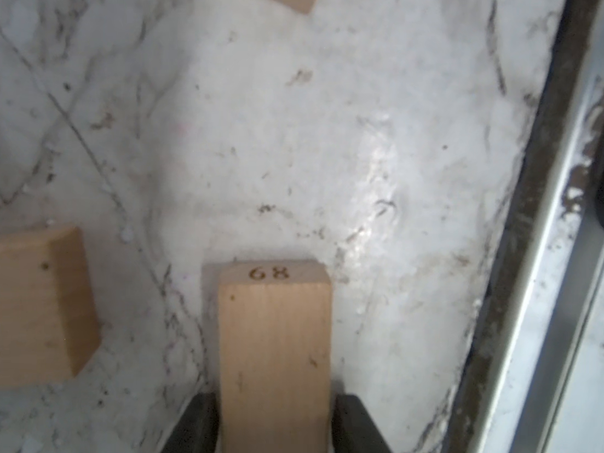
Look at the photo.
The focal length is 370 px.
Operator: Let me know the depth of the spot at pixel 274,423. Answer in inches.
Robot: About 3.4 in.
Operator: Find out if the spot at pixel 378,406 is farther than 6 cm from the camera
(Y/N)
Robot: Y
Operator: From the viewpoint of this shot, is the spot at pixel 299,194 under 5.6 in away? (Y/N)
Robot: Y
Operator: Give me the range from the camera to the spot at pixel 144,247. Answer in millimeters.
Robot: The spot at pixel 144,247 sits about 89 mm away.
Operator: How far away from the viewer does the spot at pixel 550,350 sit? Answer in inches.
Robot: Approximately 4.1 in.
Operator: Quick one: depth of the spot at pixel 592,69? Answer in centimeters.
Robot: I'd estimate 9.2 cm.
